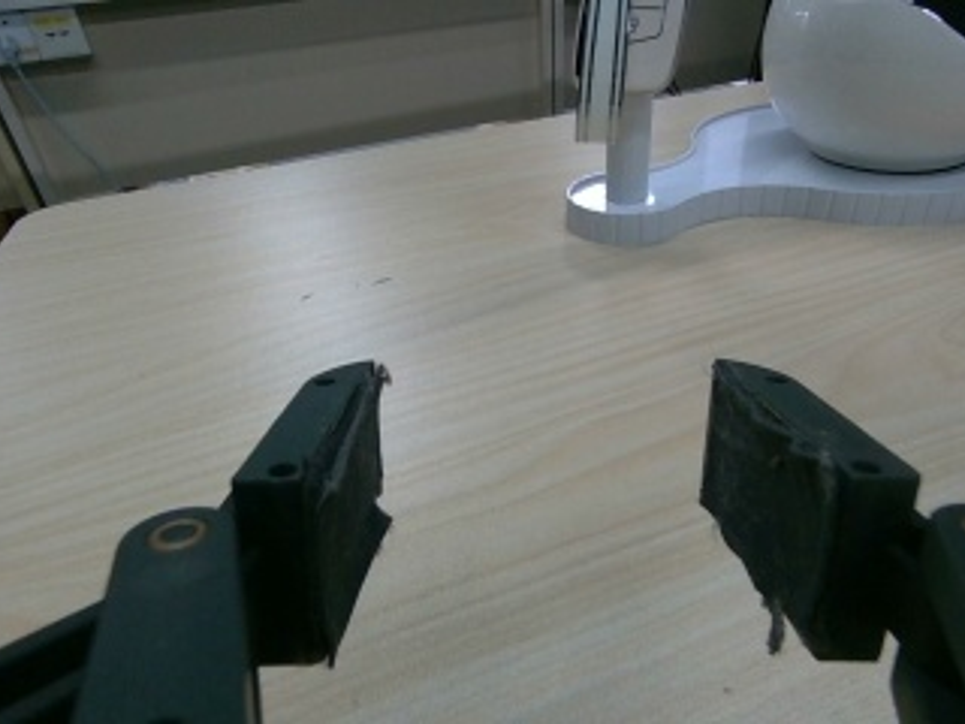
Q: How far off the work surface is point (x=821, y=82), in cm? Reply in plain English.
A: It's 5.8cm up.
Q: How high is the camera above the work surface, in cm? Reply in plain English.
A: It's 13.3cm up.
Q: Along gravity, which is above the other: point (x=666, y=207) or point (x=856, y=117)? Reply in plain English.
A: It's point (x=856, y=117).
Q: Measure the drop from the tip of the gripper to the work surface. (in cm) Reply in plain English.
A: I'd estimate 6.2cm.
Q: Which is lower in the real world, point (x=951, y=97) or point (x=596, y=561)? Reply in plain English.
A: It's point (x=596, y=561).
